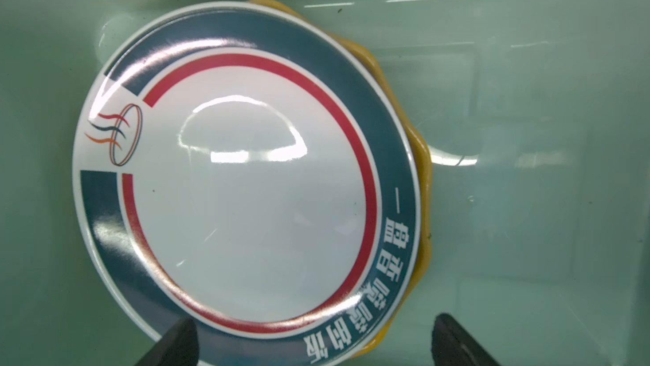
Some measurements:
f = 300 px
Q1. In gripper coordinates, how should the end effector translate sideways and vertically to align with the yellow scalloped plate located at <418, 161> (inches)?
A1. 1.9 inches to the right and 1.2 inches up.

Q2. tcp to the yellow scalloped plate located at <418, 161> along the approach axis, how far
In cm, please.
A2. 5.3 centimetres.

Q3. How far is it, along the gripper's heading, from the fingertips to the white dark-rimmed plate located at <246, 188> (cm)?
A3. 6.5 centimetres.

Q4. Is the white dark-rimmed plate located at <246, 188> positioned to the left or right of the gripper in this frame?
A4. Left.

